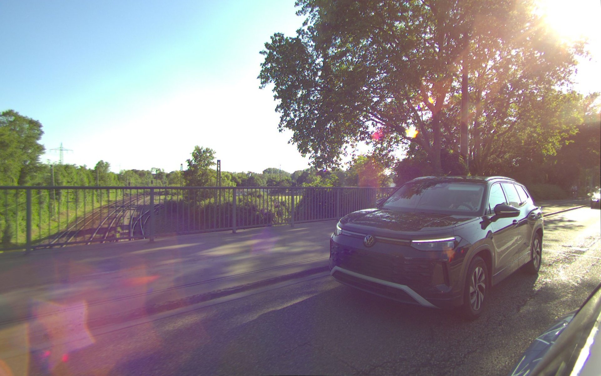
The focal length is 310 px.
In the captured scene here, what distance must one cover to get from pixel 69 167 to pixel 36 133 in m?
31.3

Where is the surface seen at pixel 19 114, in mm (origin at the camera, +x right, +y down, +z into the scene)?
(-45090, -10900, 50644)

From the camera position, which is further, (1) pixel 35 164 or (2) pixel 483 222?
(1) pixel 35 164

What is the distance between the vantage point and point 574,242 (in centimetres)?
818

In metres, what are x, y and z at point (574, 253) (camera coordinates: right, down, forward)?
(6.14, 1.46, 6.85)

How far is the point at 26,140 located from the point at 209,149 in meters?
29.7

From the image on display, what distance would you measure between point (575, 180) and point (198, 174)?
195 ft

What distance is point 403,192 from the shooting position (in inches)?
208

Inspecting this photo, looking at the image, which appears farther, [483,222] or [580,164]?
[580,164]

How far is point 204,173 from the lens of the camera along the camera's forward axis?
58892 mm

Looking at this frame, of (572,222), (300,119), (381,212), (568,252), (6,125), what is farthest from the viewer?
(6,125)

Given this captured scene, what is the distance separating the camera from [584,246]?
7736mm

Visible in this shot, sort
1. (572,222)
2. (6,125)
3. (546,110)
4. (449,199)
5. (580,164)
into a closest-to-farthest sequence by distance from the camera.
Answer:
(449,199), (572,222), (546,110), (580,164), (6,125)

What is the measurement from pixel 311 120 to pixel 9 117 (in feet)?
187

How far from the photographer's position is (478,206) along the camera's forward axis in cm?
470

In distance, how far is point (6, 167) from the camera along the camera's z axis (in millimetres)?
44778

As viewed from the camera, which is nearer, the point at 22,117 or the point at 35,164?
the point at 22,117

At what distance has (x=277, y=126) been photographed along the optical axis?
672 inches

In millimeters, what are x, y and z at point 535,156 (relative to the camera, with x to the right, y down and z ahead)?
(26163, -2920, 34060)

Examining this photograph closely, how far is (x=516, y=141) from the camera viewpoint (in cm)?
2836

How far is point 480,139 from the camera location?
1063 inches

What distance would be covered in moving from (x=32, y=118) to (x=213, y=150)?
30.3m

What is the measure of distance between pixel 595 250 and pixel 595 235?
9.52 ft
